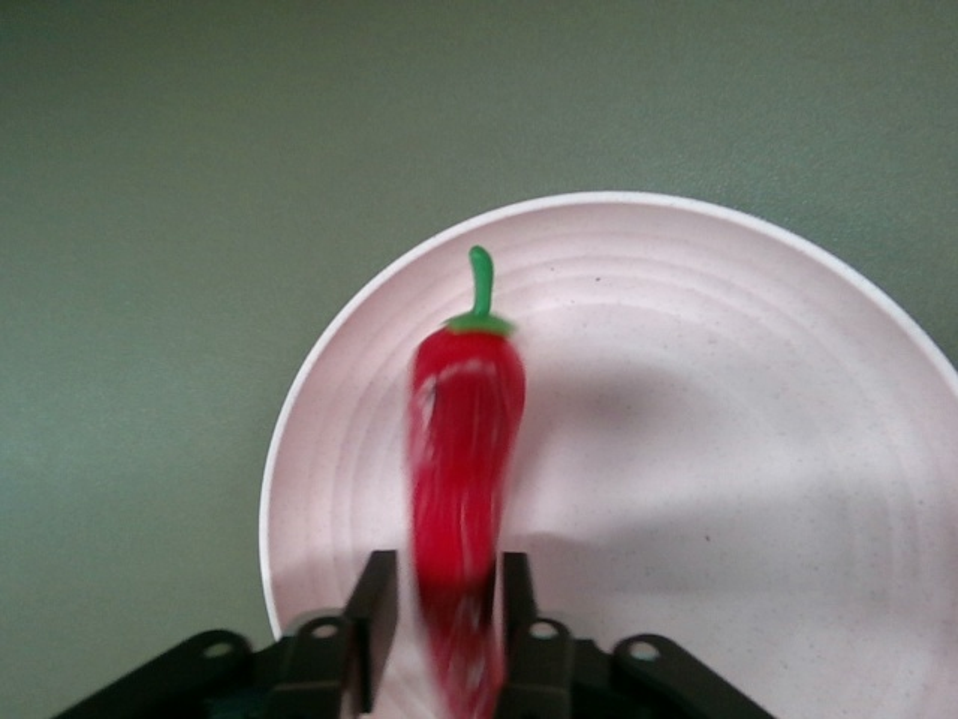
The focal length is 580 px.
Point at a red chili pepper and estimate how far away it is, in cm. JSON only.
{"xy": [467, 397], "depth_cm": 14.4}
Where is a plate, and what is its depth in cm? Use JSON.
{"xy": [737, 463], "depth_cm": 16.4}
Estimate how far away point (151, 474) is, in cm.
21.8
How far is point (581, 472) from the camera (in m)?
0.173
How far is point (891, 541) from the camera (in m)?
0.151
